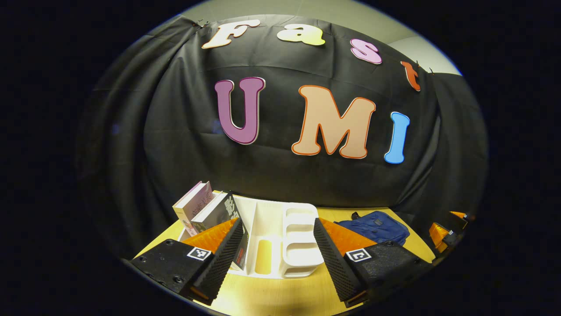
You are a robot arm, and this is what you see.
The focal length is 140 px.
Please identify which of the point at (397,169) and the point at (195,67) is nearest the camera. Format: JSON
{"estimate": "point at (195,67)"}
Please identify which of the point at (382,101) and the point at (388,159) is nearest the camera. Format: JSON
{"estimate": "point at (382,101)"}
Looking at this photo, what's the depth of the point at (253,103)? Use cm. Format: JSON
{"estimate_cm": 47.7}
Give the depth of the point at (218,100) relative to the camera. Use cm. Format: JSON
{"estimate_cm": 48.5}
From the camera, how far is the point at (355,121)? Use cm. Format: JSON
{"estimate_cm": 48.0}
